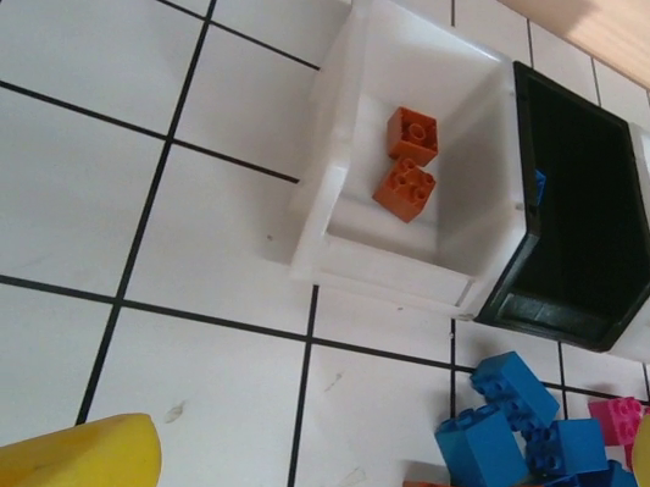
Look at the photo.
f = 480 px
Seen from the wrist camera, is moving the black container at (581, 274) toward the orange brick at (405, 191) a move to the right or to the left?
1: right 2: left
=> 2
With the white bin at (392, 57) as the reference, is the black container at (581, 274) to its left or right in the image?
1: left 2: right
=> 2
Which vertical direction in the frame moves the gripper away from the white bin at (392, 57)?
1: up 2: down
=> 2
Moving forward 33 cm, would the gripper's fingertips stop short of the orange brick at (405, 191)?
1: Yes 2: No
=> 2
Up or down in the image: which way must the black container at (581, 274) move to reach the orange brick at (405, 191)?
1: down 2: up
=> 2
